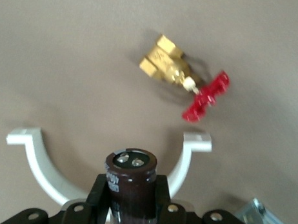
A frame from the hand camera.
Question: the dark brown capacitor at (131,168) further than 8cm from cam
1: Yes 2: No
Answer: 1

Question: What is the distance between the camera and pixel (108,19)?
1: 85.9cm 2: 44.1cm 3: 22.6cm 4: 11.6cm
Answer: 3

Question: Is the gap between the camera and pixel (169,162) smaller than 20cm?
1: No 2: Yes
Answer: 1

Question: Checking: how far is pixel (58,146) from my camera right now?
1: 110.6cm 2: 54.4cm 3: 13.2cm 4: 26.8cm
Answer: 4

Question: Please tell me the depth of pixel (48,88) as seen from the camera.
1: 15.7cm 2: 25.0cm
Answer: 2

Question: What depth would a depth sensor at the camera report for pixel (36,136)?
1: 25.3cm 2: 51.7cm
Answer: 1

